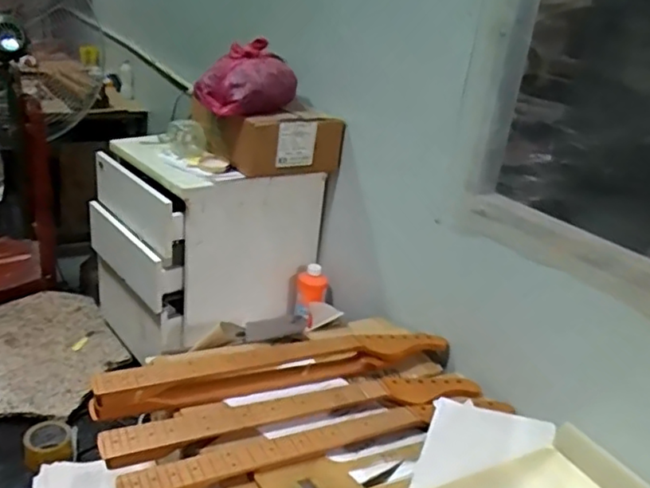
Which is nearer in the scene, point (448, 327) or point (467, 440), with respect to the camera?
point (467, 440)

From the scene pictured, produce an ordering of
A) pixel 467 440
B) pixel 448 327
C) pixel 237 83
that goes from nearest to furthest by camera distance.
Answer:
pixel 467 440 → pixel 237 83 → pixel 448 327

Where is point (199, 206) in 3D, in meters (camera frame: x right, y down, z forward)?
(-0.257, -0.078, 1.224)

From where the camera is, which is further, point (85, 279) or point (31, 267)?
point (85, 279)

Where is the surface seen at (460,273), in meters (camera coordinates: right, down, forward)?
(0.289, 0.062, 1.315)

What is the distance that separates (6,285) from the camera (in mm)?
1805

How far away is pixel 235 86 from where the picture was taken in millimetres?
1187

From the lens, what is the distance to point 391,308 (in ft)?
4.559

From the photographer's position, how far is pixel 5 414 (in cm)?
127.6

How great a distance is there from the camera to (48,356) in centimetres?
145.6

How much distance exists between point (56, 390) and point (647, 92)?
1273mm

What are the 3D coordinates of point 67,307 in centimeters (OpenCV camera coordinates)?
(-72.5, 17.8, 166.0)

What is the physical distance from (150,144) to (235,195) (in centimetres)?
27.3

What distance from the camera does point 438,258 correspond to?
1358mm

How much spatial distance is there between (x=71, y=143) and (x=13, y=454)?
167.7cm

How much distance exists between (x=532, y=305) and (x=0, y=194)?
2.276 meters

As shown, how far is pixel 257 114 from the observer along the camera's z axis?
1.270 metres

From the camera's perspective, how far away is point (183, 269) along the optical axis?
1311 mm

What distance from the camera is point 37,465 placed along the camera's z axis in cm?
109.9

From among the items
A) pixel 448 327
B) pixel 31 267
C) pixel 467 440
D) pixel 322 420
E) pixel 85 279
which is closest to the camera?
pixel 467 440

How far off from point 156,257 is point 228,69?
1.357 ft

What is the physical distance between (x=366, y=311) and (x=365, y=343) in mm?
287
